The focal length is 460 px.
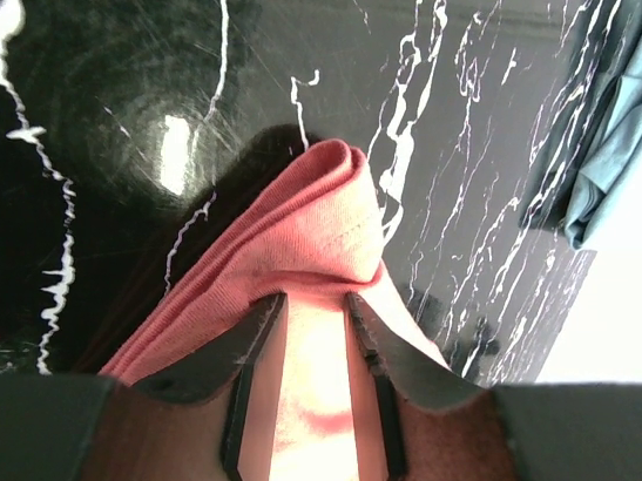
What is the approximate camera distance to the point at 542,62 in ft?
0.77

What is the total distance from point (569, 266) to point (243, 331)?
517 mm

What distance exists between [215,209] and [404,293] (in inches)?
5.15

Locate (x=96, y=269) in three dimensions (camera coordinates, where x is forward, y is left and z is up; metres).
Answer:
(0.103, 0.051, -0.007)

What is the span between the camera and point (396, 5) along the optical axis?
0.455ft

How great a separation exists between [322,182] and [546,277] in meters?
0.40

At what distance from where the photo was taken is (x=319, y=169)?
0.13 metres

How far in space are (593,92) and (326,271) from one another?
285mm

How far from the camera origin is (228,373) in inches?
3.11

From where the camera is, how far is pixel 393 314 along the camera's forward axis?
171 mm

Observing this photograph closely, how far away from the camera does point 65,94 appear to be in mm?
84

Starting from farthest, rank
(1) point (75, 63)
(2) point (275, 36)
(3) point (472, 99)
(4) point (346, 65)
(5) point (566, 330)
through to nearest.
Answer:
(5) point (566, 330)
(3) point (472, 99)
(4) point (346, 65)
(2) point (275, 36)
(1) point (75, 63)

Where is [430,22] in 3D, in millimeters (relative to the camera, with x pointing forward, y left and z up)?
(154, -37, 74)

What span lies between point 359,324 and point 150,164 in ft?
0.20

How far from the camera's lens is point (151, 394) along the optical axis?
6.7 cm

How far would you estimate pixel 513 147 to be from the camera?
0.828 feet

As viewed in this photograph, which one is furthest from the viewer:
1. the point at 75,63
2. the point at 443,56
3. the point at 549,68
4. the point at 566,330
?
the point at 566,330

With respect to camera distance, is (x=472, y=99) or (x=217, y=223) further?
(x=472, y=99)

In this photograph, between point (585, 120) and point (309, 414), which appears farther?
point (585, 120)

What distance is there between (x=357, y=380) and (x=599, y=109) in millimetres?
347

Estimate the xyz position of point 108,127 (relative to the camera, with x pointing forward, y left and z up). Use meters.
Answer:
(0.092, 0.043, 0.023)

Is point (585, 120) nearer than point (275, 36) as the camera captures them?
No

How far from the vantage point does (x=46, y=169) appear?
0.09m
